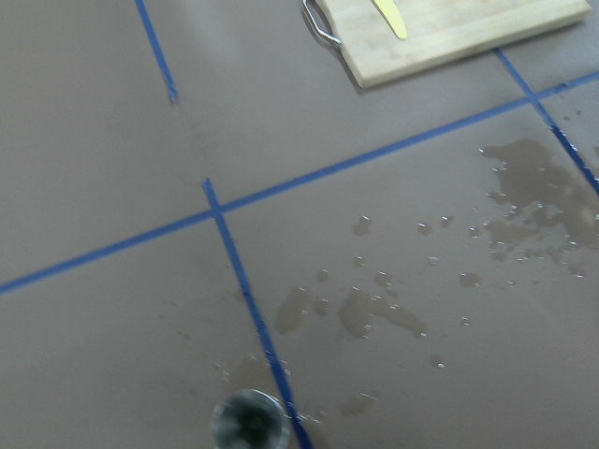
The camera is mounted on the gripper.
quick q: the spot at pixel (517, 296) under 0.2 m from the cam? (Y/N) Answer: N
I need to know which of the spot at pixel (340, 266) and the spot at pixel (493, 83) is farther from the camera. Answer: the spot at pixel (493, 83)
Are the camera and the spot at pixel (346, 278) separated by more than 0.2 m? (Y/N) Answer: Y
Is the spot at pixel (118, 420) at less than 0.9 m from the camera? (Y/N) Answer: Y
